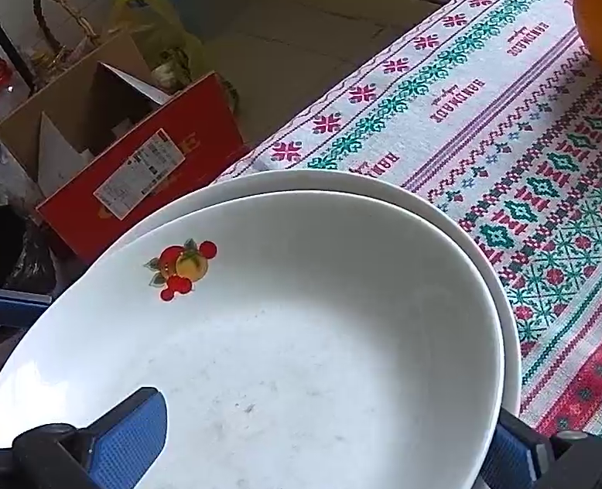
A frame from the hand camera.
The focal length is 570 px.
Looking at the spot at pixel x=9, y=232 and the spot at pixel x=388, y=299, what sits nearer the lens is the spot at pixel x=388, y=299.
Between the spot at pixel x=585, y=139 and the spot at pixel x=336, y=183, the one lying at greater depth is the spot at pixel x=585, y=139.
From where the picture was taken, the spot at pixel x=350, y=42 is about 1.373 m away.
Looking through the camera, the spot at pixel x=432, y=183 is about 0.259 m away.
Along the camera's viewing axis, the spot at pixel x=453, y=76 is 0.297 m out.
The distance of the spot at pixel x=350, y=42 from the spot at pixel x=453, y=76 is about 1.153 m.
